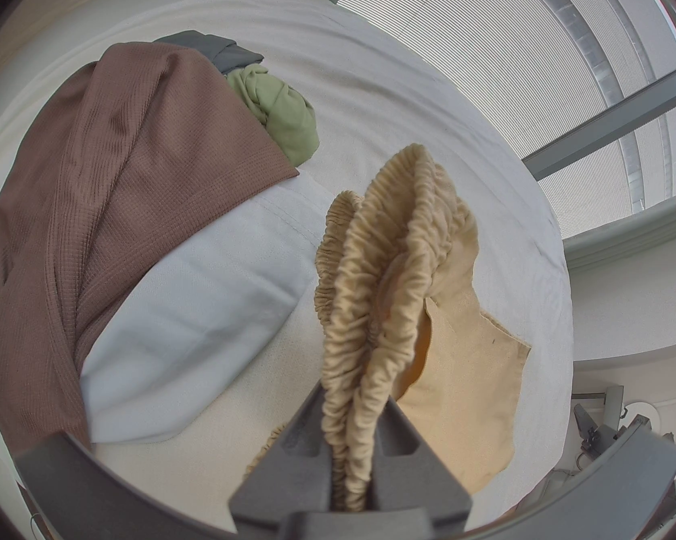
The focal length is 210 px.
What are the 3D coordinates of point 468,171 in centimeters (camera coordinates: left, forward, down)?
(-27.2, 36.7, -20.7)

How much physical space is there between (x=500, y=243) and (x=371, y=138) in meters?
0.327

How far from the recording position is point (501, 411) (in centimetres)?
22.8

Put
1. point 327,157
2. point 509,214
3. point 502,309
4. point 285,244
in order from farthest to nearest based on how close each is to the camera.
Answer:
point 509,214
point 502,309
point 327,157
point 285,244

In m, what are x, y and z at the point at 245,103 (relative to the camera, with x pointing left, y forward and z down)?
(0.085, 0.149, -0.150)

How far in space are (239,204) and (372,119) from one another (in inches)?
10.03

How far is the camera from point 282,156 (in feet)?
0.528

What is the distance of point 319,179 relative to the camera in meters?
0.209

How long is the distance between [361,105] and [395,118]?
0.067 meters

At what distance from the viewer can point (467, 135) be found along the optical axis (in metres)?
0.438

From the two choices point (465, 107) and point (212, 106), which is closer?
point (212, 106)

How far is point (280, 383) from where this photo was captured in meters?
0.153

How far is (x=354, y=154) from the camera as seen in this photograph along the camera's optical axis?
0.237m

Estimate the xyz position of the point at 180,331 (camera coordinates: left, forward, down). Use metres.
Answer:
(0.096, 0.107, 0.038)

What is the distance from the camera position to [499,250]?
34.4 cm

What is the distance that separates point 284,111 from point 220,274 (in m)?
0.151

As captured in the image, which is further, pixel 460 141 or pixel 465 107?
pixel 465 107

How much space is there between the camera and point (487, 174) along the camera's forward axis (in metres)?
0.422

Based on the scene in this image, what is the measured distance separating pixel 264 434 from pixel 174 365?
0.088 meters

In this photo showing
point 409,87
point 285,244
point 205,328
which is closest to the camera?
point 205,328

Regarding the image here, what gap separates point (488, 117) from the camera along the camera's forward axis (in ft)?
2.576

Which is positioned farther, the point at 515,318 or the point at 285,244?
the point at 515,318

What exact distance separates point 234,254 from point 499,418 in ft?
1.316
